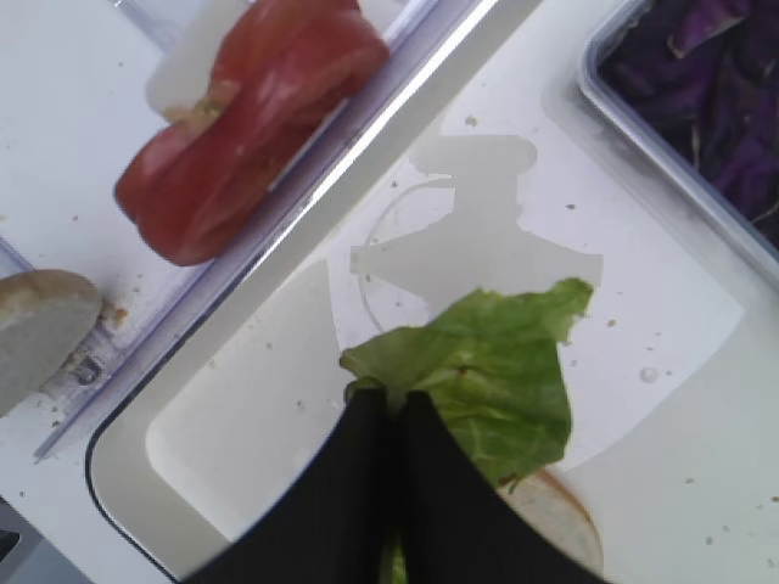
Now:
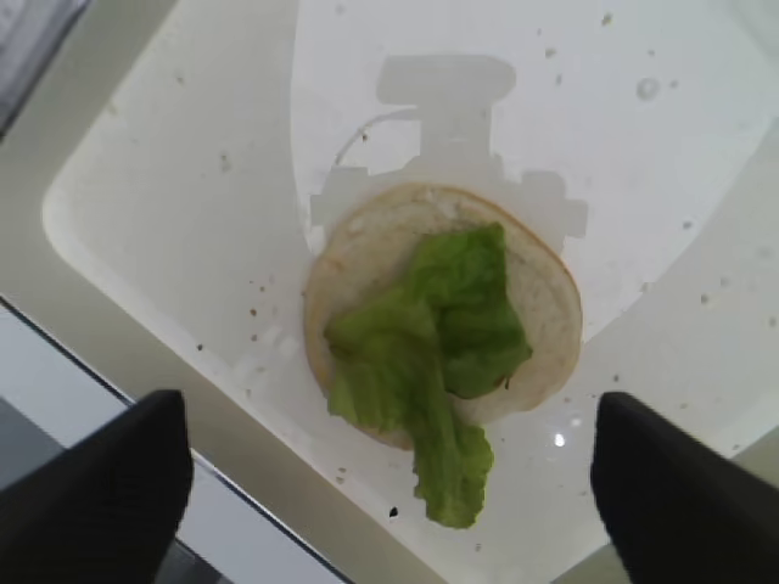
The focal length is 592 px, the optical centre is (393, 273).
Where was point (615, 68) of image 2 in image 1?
[621, 357]
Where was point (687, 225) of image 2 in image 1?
[687, 481]
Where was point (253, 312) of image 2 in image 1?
hidden
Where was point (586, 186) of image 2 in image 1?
[600, 445]
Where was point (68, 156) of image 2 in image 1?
[172, 397]
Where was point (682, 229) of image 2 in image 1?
[683, 484]
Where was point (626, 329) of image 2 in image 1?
[639, 563]
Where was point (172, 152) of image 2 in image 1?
[256, 398]
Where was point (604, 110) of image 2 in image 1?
[613, 387]
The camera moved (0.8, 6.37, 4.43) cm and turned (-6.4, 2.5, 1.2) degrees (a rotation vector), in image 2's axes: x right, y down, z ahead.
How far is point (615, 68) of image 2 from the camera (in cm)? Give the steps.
Same point in image 1: (621, 357)
Lens distortion: small
Without the rotation = (621, 357) rotated by (6.4, -2.5, -1.2) degrees = (591, 285)
Parallax in y = 285 - 68 = 217 px
Pixels from centre = 285 - 273 = 12 px
Depth = (focal length × move down - pixels from centre × move ahead) / parallax = (592 × 6.37 - 12 × 4.43) / 217 = (3771.04 - 53.16) / 217 = 3717.88 / 217 = 17.1 cm
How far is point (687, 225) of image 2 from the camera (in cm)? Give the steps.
Same point in image 1: (687, 481)
Lens distortion: small
Without the rotation = (687, 481) rotated by (6.4, -2.5, -1.2) degrees = (650, 400)
Parallax in y = 400 - 225 = 175 px
Pixels from centre = 400 - 273 = 127 px
Depth = (focal length × move down - pixels from centre × move ahead) / parallax = (592 × 6.37 - 127 × 4.43) / 175 = (3771.04 - 562.61) / 175 = 3208.43 / 175 = 18.3 cm
